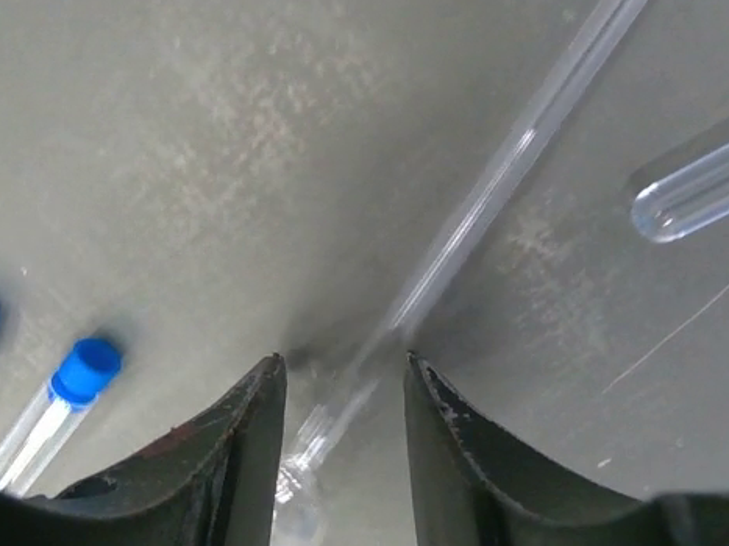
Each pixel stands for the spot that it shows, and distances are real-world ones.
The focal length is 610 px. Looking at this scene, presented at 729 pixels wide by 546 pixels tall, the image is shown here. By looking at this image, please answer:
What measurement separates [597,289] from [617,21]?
0.186 feet

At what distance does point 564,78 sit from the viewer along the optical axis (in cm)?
12.4

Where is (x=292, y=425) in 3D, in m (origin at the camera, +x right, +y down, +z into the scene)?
(-0.019, 0.040, 0.160)

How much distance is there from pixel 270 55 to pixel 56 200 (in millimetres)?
62

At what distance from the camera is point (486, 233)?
5.38 inches

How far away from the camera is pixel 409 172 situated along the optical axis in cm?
13.3

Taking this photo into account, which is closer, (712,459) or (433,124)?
(433,124)

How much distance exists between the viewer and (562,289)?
0.14 metres

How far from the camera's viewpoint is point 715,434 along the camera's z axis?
5.95 inches

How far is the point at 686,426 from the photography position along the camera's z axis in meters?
0.15

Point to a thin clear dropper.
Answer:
(517, 155)

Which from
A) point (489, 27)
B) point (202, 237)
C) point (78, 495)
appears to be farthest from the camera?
point (202, 237)

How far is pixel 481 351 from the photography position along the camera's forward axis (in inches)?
5.81

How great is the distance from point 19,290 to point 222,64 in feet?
0.26

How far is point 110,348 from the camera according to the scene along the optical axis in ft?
0.51

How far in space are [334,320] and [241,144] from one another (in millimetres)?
46

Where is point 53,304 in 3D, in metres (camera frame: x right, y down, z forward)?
(-0.078, 0.008, 0.152)
